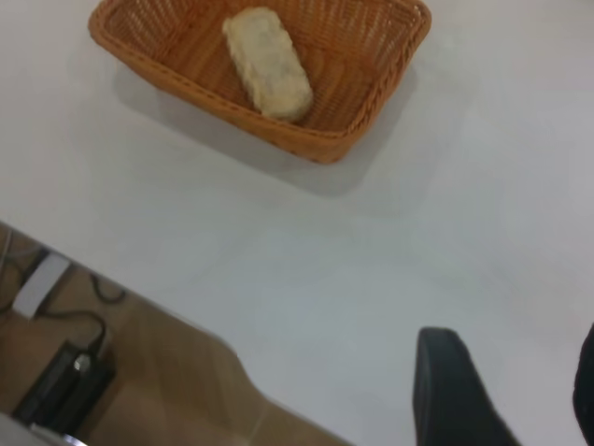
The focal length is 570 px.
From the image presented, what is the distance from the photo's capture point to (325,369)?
49.8cm

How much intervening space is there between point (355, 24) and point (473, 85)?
148 mm

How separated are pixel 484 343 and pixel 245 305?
217mm

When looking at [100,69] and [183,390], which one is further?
[183,390]

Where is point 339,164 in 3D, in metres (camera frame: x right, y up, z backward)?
(0.044, 0.061, -0.587)

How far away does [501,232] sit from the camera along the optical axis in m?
0.56

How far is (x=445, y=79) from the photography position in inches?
25.05

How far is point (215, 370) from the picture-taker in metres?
1.38

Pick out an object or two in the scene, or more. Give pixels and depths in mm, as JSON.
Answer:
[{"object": "basket", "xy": [320, 148], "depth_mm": 503}, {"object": "white block", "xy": [41, 283], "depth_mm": 1446}, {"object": "bread", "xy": [267, 62], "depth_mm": 571}]

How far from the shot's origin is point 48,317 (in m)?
1.44

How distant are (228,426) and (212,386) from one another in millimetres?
100

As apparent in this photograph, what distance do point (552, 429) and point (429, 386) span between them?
1.468 feet

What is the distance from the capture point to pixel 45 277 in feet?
4.77

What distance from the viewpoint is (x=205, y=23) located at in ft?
2.14

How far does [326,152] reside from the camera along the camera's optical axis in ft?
1.71

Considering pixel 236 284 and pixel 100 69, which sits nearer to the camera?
pixel 236 284

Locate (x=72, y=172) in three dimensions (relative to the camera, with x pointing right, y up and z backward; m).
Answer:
(-0.227, 0.051, -0.578)

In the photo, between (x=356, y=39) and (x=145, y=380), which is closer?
(x=356, y=39)
